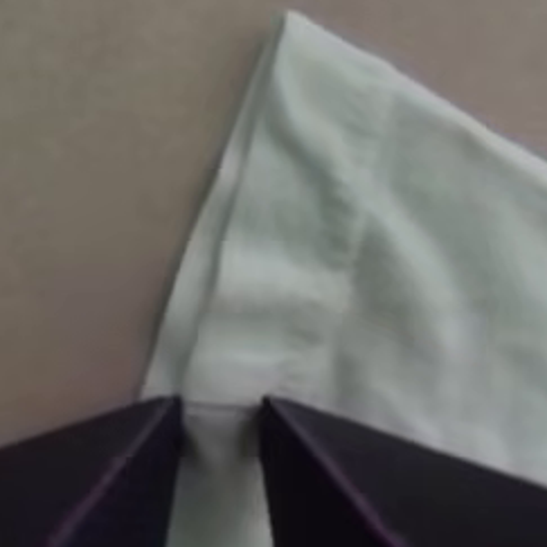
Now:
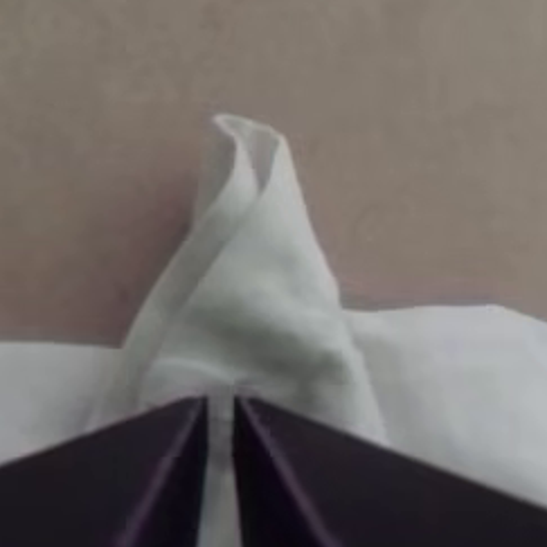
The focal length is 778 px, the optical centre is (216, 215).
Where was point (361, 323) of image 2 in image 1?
out of view
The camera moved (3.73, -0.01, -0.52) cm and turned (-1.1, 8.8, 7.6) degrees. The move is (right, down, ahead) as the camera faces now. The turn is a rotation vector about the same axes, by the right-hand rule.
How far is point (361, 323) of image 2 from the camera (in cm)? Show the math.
In image 1: out of view, so can't triangulate
Estimated depth: about 14.7 cm
